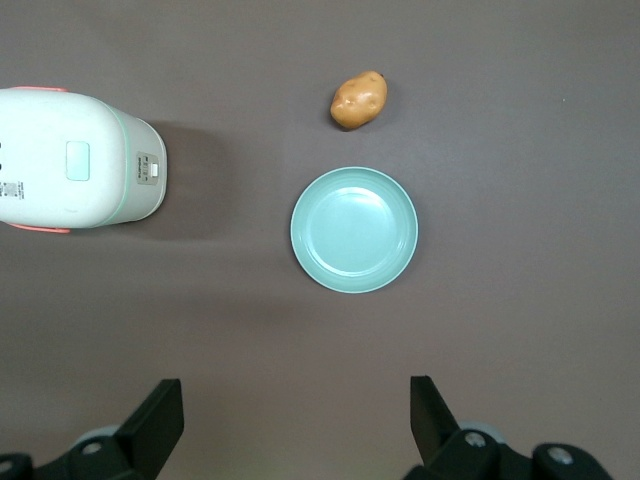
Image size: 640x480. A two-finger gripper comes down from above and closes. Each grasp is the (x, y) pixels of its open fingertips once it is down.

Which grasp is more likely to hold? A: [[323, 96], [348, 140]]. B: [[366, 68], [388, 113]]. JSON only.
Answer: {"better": "B", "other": "slips"}

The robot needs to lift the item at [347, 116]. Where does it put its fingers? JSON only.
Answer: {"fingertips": [[347, 76], [370, 128]]}

